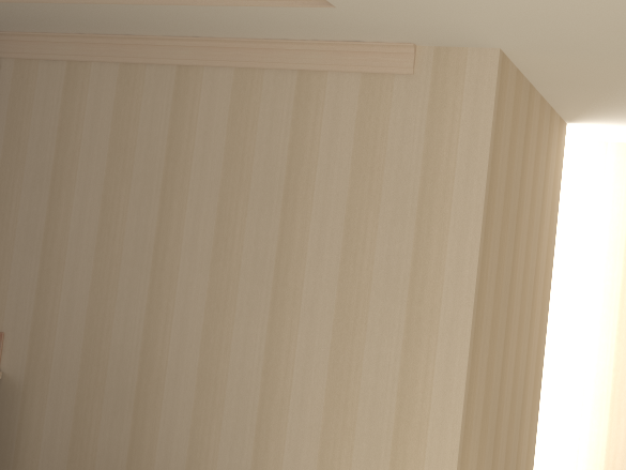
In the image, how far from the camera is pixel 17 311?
474 cm

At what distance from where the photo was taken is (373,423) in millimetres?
3982

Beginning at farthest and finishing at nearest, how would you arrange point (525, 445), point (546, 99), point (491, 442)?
point (525, 445)
point (546, 99)
point (491, 442)

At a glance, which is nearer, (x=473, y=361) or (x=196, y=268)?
(x=473, y=361)

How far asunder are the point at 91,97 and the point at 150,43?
1.35 feet

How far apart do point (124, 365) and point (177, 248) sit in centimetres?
59

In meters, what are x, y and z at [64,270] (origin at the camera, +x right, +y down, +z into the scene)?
(-1.18, 0.17, 4.65)

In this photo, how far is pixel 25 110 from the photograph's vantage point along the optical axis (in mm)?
4801

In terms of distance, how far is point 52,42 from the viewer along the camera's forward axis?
187 inches

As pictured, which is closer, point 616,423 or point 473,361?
point 473,361

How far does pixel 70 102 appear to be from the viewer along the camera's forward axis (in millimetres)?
4697

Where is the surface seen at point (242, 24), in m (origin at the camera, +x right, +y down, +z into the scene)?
(-0.30, -0.89, 4.00)

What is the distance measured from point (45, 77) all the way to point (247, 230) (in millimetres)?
1374

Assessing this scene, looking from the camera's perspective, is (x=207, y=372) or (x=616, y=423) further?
(x=616, y=423)

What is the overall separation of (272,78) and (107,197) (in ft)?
3.27

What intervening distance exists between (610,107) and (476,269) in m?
1.59

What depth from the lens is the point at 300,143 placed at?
165 inches

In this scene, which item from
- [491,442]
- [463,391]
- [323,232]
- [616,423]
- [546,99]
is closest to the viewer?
[463,391]

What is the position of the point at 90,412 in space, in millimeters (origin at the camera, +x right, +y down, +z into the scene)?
(-1030, 822, 4540)

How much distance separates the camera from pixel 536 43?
12.1 ft

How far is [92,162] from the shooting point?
462cm

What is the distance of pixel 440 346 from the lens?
3.89m

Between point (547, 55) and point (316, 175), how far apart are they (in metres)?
1.11
